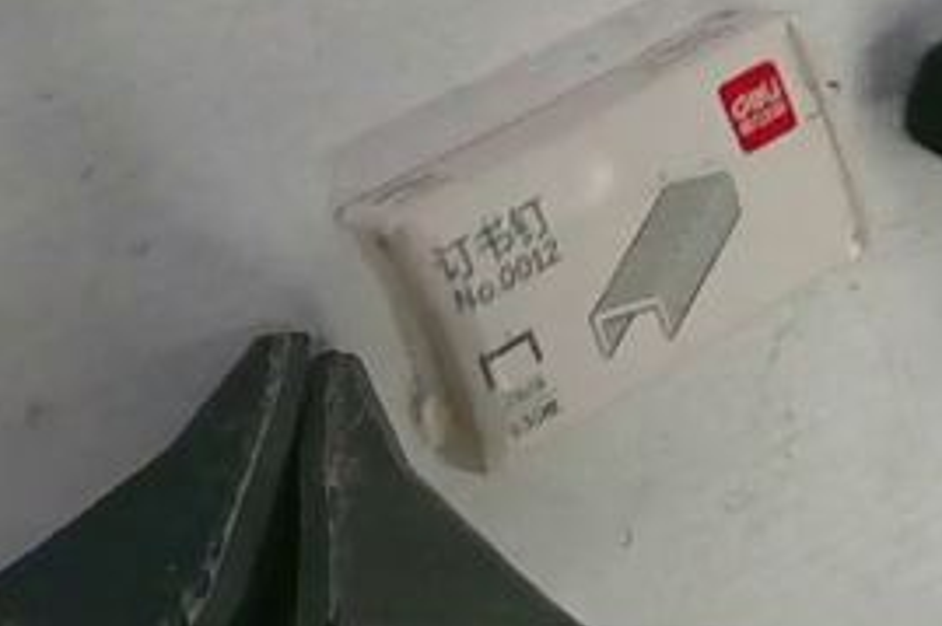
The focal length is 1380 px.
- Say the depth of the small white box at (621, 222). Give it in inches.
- I'd estimate 5.7 in.
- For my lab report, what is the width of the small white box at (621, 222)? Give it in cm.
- Close to 3.2 cm.
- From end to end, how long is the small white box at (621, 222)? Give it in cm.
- It's 5.4 cm long.
